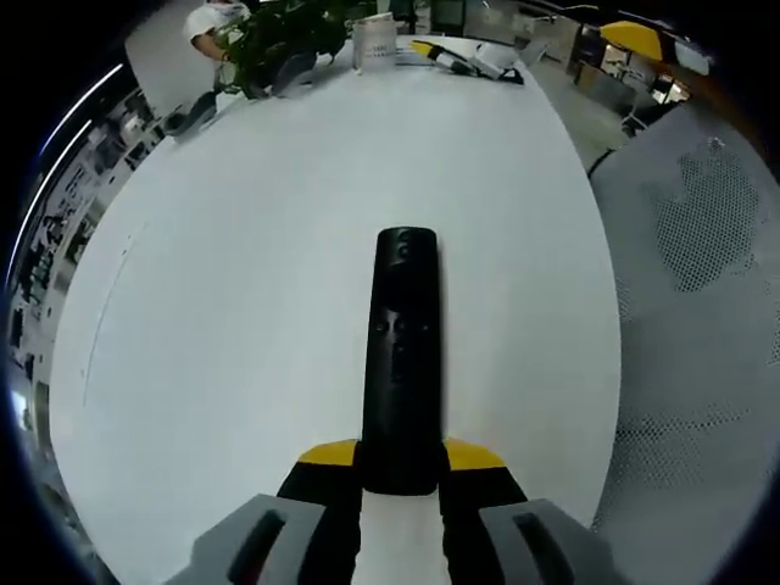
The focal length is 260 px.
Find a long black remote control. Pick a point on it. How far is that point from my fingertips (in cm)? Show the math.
Where the fingertips would meet: pixel (399, 414), depth ≈ 12.4 cm
Long black remote control: pixel (399, 460), depth ≈ 9.9 cm
Forward = object depth − fingertip depth = 9.9 − 12.4 = -2.5 cm
Right of the fingertips ≈ 0.0 cm
Down from the fingertips ≈ 1.2 cm
Total distance = √(forward² + right² + down²) = √((-2.5)² + 0.0² + 1.2²) = 2.8 cm
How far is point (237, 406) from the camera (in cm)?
12.8
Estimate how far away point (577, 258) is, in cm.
15.9
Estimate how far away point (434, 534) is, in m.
0.100
